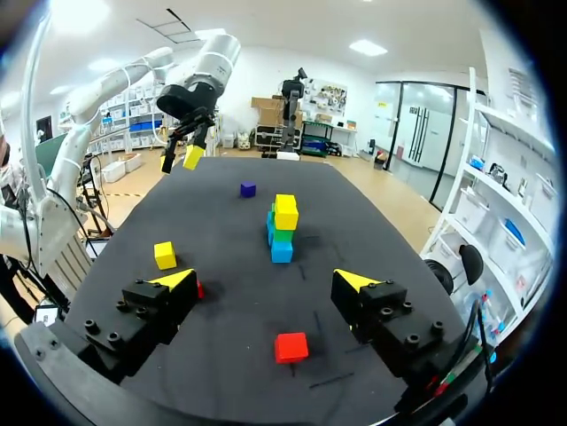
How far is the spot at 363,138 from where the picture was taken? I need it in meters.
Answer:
Roughly 4.330 m from the viewpoint.
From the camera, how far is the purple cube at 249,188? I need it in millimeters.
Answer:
I'd estimate 480 mm.
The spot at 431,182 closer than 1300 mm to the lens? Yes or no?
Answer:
no
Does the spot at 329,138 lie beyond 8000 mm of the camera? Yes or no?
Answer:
no
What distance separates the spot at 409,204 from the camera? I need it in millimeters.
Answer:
Depth: 2321 mm.
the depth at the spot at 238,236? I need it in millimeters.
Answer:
About 350 mm from the camera.
